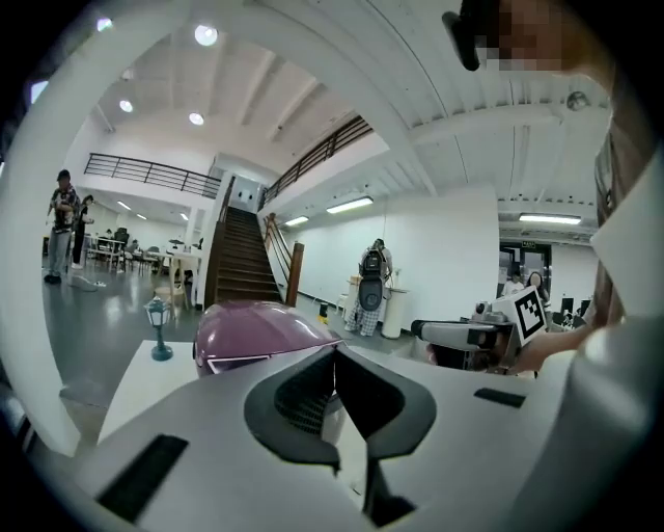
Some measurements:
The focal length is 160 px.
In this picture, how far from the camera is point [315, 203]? Roughly 390.5 cm.
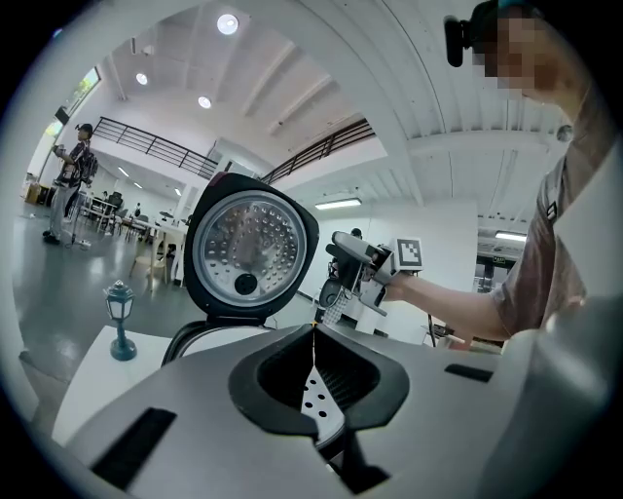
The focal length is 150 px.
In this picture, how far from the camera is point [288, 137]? Roughly 583.7 cm.
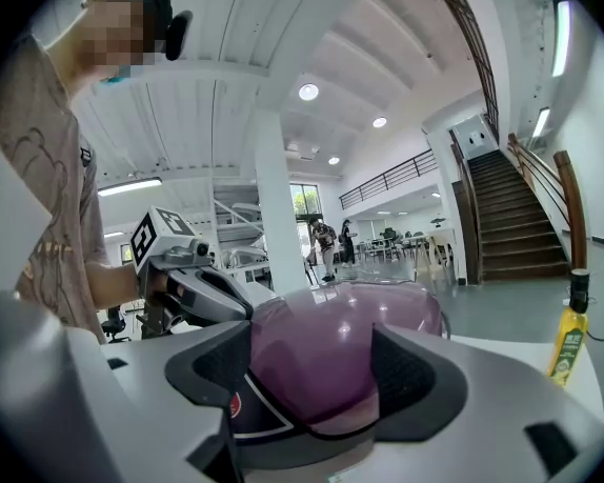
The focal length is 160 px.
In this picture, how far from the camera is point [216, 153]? Roughly 228.6 cm.
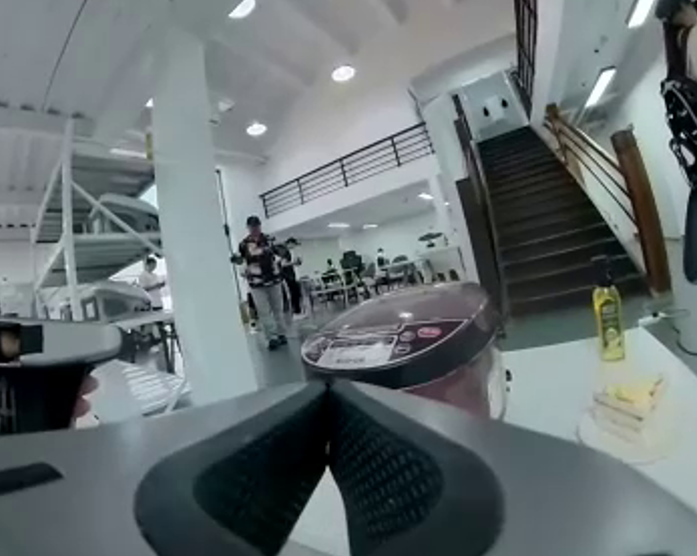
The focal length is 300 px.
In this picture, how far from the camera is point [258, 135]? Roughly 790.8 cm.
